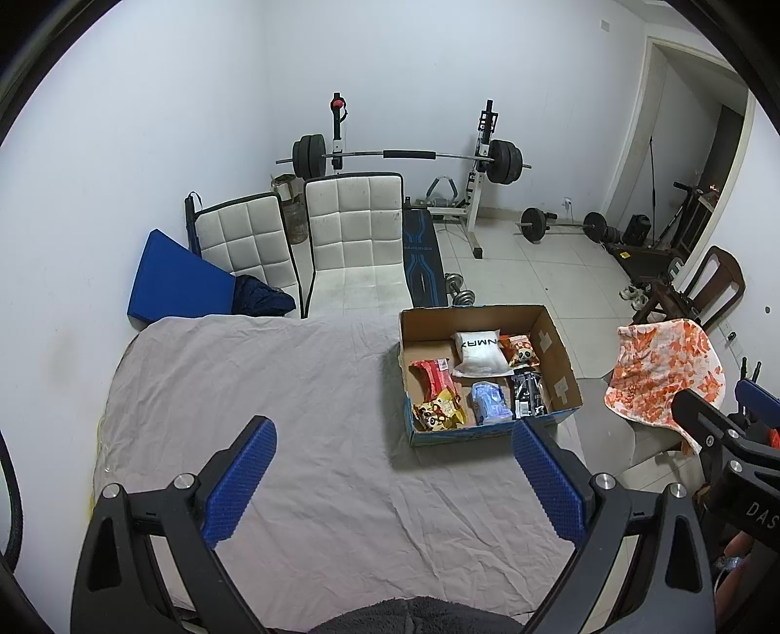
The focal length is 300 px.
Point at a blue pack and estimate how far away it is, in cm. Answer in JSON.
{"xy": [490, 405], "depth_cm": 54.1}
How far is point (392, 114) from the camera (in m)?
1.670
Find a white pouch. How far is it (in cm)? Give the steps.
Pixel: (480, 354)
Edge pixels: (480, 331), (483, 377)
Span in pixels = √((483 − 480)² + (377 − 331)²) = 46 px
Physical span ≈ 9.8 cm
Distance from the camera = focal length × physical span / span in pixels = 300 × 9.8 / 46 = 63.9 cm
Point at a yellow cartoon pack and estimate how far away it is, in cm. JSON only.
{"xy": [439, 414], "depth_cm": 53.3}
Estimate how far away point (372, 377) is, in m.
0.624
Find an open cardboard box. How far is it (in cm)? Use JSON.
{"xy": [560, 355], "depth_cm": 55.2}
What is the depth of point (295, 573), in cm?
36.4
